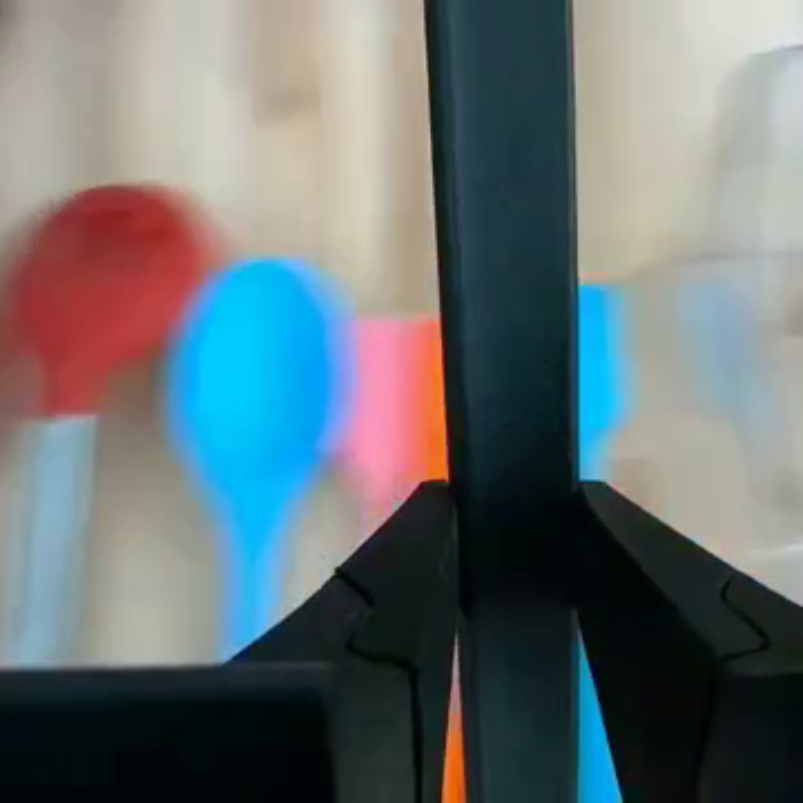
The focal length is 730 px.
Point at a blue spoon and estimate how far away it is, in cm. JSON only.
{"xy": [257, 389], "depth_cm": 25.3}
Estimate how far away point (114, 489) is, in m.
0.256
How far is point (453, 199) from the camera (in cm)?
8.8
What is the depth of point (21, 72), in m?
0.299
